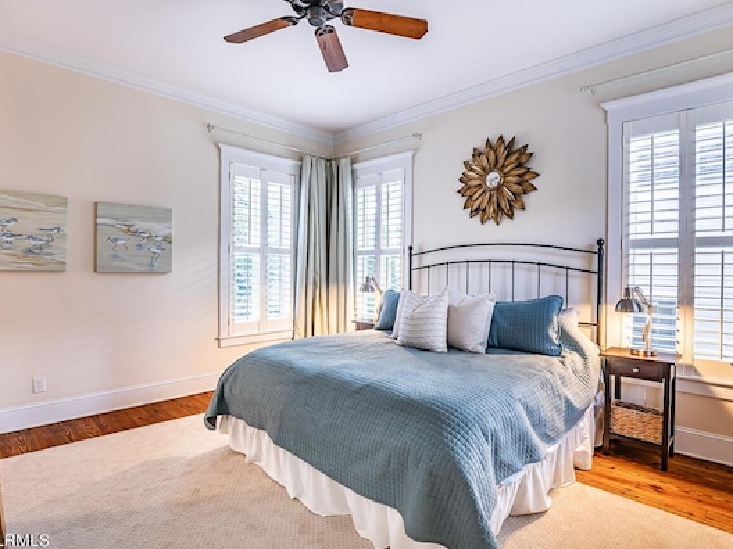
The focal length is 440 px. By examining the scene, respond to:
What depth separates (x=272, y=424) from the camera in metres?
2.41

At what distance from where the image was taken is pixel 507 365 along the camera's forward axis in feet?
8.11

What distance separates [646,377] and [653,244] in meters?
0.91

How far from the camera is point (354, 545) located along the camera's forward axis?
76.0 inches

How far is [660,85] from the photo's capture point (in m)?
2.92

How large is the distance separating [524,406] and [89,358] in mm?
3402

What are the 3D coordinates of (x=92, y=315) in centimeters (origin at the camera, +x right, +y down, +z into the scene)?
(-224, 33, 366)

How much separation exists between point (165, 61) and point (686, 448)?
473 cm

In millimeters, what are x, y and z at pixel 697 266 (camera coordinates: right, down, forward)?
(2132, -49, 2726)

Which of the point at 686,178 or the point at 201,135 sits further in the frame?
the point at 201,135

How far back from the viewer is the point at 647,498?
7.52ft

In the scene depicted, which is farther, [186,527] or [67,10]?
[67,10]

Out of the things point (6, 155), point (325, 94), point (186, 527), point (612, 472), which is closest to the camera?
point (186, 527)

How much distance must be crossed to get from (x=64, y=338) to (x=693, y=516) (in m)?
4.29

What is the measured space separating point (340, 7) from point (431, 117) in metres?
2.18

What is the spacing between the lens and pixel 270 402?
96.6 inches

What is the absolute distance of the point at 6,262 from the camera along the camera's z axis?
3.24 m

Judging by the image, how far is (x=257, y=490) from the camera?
2.44m

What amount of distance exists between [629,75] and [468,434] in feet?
9.50

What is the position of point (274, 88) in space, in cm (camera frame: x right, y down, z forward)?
(-84, -171, 402)

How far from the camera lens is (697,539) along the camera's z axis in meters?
1.93

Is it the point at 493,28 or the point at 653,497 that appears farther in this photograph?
the point at 493,28

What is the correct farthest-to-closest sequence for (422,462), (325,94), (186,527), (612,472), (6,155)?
1. (325,94)
2. (6,155)
3. (612,472)
4. (186,527)
5. (422,462)
